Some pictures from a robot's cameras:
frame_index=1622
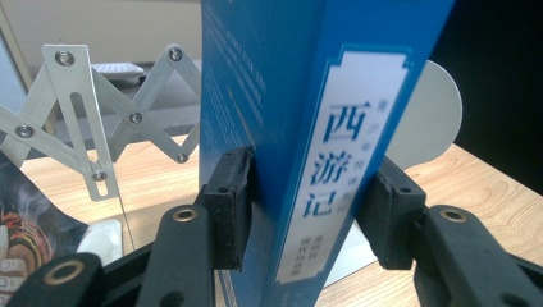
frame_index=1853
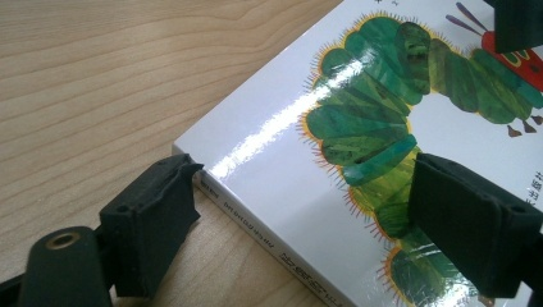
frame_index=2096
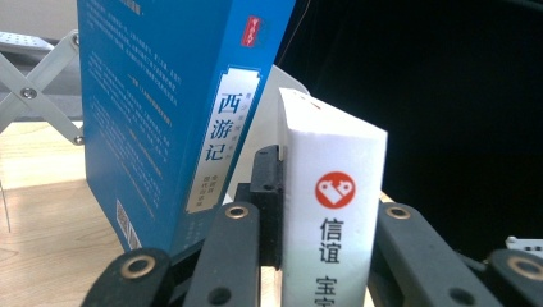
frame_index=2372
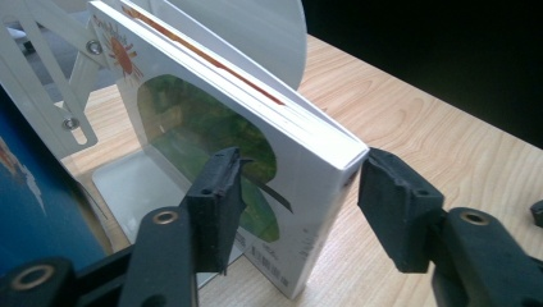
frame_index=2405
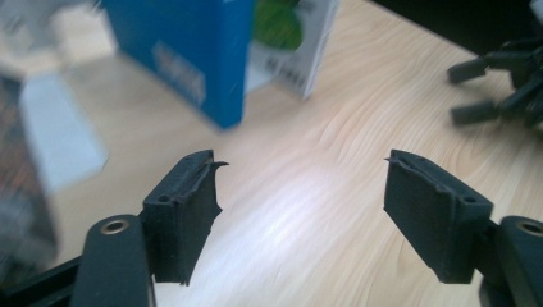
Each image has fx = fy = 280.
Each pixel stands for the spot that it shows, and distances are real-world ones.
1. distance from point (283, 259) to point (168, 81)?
Just about 19.8 cm.
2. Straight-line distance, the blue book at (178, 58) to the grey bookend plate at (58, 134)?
The distance is about 12.0 cm.
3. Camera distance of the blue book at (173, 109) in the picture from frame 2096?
13.4 cm, roughly.
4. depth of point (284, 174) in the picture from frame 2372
Somewhere near 9.5 cm.
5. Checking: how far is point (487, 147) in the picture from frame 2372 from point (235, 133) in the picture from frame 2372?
Around 31.3 cm.
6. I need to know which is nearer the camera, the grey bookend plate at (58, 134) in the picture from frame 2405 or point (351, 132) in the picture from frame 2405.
The grey bookend plate at (58, 134) in the picture from frame 2405 is nearer.
